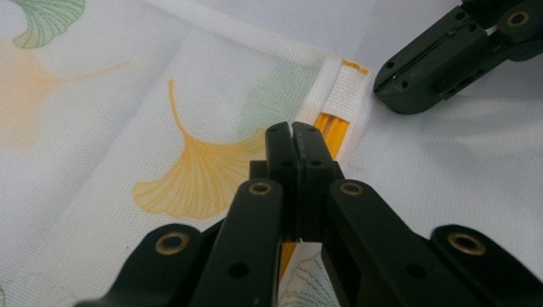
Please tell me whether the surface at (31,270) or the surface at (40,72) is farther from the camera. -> the surface at (40,72)
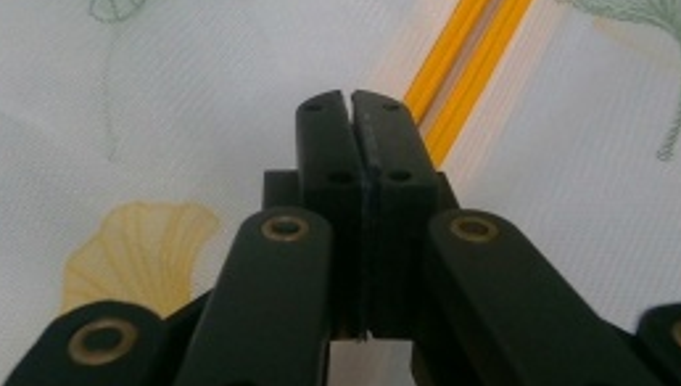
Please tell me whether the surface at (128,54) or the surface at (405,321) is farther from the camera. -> the surface at (128,54)
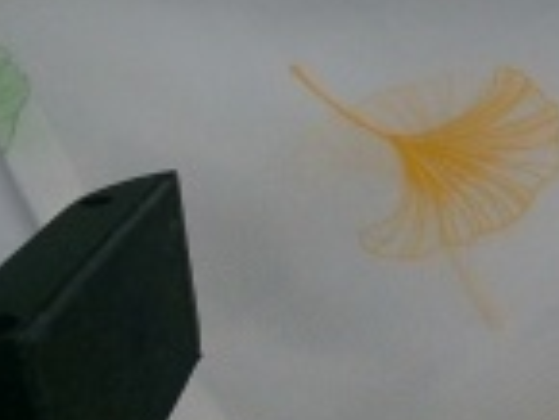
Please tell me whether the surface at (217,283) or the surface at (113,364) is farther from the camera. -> the surface at (217,283)
